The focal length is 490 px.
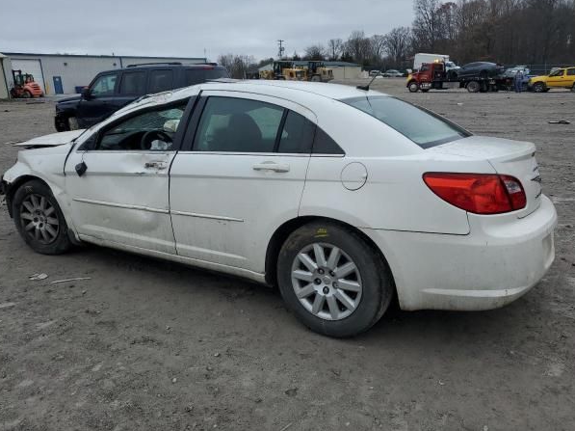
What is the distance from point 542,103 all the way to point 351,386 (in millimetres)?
24255

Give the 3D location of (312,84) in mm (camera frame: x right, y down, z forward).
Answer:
(187, -981, 3680)

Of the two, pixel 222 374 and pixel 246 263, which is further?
pixel 246 263

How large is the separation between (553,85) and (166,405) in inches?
1465

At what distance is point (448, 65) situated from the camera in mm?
44673

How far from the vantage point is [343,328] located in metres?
3.12

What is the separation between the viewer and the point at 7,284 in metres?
4.15

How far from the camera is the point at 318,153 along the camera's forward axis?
3086 millimetres

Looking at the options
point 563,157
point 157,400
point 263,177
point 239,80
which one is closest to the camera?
point 157,400

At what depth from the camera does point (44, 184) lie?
181 inches

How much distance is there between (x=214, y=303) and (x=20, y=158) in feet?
8.53

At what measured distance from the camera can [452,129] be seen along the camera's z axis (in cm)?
371

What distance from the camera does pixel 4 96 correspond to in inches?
1849

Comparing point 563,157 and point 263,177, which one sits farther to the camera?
point 563,157

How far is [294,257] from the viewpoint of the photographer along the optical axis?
3.21 meters

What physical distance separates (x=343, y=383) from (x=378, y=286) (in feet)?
1.91

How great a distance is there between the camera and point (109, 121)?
165 inches

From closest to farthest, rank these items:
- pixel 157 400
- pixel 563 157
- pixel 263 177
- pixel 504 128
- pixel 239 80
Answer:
1. pixel 157 400
2. pixel 263 177
3. pixel 239 80
4. pixel 563 157
5. pixel 504 128

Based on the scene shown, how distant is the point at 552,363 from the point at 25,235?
4.63 meters

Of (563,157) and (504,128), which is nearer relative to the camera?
(563,157)

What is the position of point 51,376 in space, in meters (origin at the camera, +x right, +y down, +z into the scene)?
(-1.37, 0.93, 2.85)

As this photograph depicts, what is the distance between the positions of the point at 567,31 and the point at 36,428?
88.6 m

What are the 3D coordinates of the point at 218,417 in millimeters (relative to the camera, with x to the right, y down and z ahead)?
(-352, 1026, 2510)
